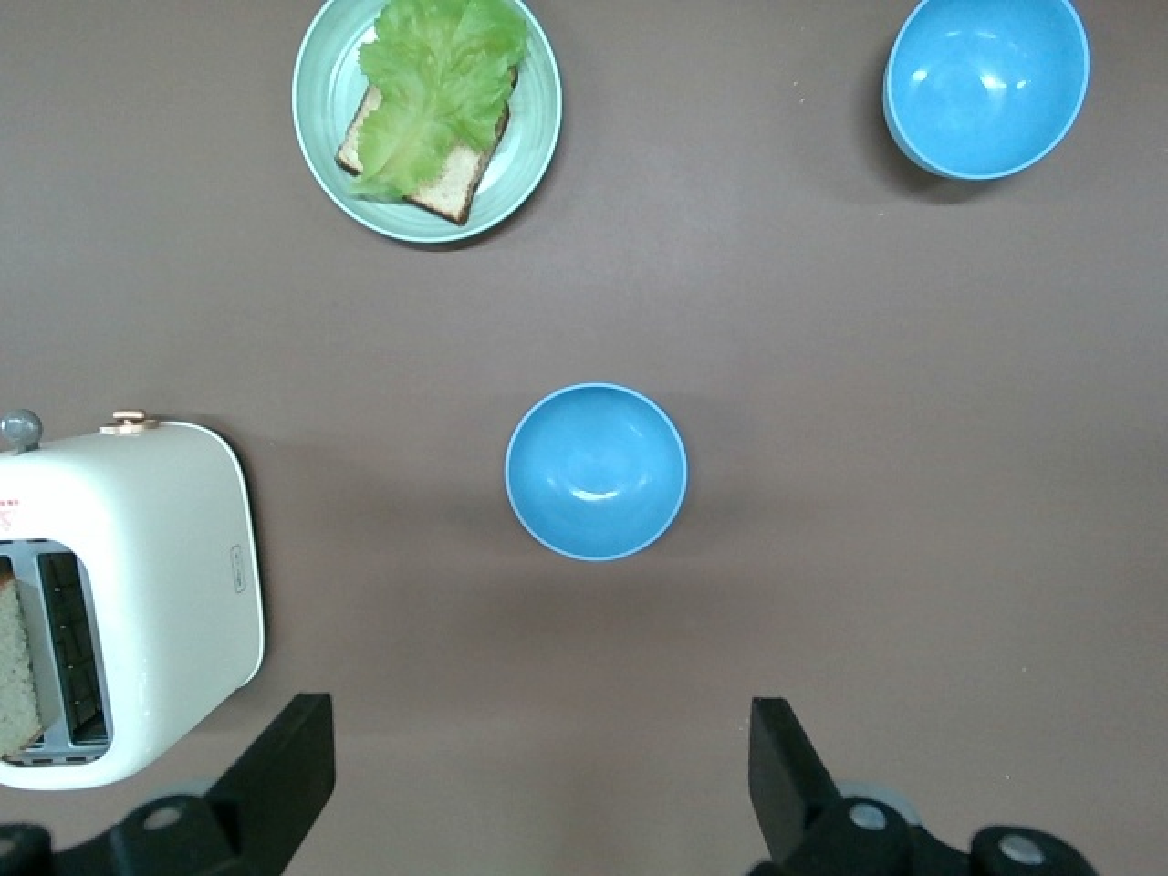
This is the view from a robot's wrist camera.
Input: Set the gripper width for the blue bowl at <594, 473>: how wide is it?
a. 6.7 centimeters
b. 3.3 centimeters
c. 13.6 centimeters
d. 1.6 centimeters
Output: c
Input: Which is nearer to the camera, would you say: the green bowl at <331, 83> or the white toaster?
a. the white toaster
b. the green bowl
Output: a
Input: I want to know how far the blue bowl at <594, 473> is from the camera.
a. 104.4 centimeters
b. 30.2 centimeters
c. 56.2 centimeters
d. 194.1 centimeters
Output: c
